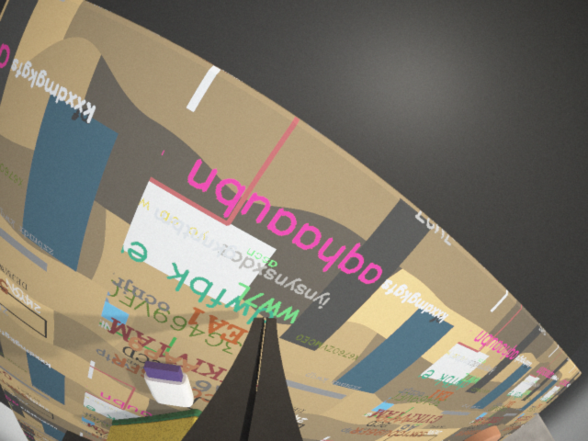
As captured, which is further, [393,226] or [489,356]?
[489,356]

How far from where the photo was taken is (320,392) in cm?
16.3

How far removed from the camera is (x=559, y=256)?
131.2cm

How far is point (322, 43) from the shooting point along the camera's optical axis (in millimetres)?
787

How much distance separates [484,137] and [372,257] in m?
1.167

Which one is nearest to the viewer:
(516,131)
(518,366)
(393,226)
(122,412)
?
(393,226)

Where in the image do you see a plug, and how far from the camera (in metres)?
[168, 384], 0.135 metres

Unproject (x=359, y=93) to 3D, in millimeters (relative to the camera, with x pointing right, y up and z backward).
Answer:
(215, 417, -864)

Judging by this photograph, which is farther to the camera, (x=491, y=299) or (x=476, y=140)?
(x=476, y=140)

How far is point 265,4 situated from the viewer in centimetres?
71.6

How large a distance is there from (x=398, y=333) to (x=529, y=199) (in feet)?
4.863

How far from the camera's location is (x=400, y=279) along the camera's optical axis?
0.127m

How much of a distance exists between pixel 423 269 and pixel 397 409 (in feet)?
0.481

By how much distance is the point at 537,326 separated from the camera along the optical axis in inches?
6.72

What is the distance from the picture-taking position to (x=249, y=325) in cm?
13.1

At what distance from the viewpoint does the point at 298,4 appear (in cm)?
72.4

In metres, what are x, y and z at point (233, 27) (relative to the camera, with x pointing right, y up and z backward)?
(-0.187, 0.600, -0.741)

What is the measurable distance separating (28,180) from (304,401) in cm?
20.4
